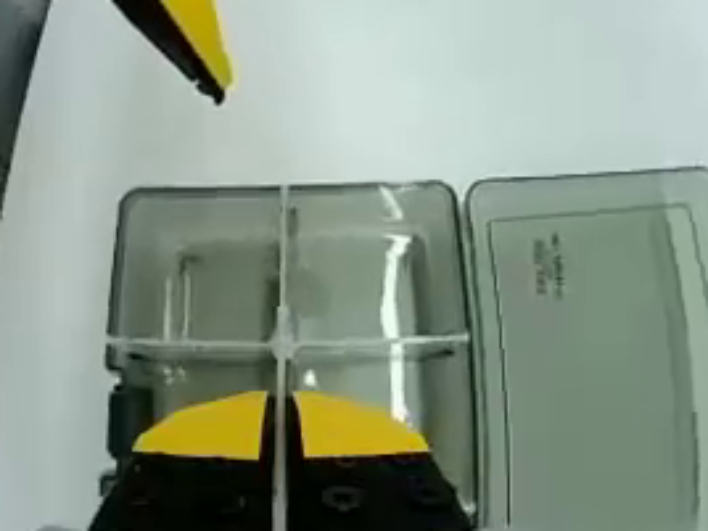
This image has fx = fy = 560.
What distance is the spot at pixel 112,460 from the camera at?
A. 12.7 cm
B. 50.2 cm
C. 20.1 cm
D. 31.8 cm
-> C
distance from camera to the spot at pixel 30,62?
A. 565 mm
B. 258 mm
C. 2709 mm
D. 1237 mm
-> B
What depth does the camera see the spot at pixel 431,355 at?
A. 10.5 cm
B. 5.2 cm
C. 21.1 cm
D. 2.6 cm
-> C
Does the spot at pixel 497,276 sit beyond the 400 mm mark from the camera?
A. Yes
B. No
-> B
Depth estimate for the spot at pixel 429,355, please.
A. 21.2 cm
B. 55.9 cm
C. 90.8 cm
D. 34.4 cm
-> A
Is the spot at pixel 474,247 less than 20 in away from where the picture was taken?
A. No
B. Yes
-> B
